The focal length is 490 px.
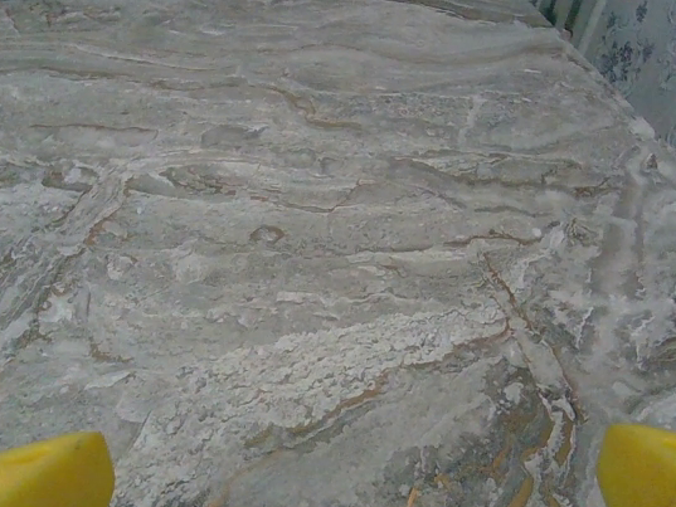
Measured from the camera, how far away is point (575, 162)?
26.4cm

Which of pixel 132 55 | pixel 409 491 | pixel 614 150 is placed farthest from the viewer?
pixel 132 55

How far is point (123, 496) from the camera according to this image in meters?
0.146

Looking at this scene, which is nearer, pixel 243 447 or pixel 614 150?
pixel 243 447

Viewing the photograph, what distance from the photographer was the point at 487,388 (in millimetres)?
173

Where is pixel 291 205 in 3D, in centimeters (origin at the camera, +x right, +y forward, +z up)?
(-2.2, 23.4, 2.2)

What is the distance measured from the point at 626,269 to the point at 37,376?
0.239 m

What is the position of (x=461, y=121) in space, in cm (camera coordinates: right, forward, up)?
(7.2, 28.7, 7.7)

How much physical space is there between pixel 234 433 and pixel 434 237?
120mm

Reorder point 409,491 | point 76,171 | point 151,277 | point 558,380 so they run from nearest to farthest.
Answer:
point 409,491 → point 558,380 → point 151,277 → point 76,171

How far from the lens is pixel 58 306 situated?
0.191 metres

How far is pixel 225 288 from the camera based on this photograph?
20.0 cm

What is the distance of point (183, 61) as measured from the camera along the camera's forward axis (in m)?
0.322

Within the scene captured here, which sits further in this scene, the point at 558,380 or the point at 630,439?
the point at 558,380

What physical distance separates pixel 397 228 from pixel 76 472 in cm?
16.7

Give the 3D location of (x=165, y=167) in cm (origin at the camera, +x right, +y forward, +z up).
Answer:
(-8.6, 24.9, 4.3)

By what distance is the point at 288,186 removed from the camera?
0.243 metres

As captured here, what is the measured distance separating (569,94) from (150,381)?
0.295 meters

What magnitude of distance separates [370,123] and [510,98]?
3.75 inches

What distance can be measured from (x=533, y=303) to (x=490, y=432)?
0.061 meters

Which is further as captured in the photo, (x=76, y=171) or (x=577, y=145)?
(x=577, y=145)

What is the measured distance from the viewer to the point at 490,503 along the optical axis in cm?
14.7

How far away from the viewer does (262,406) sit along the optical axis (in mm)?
166
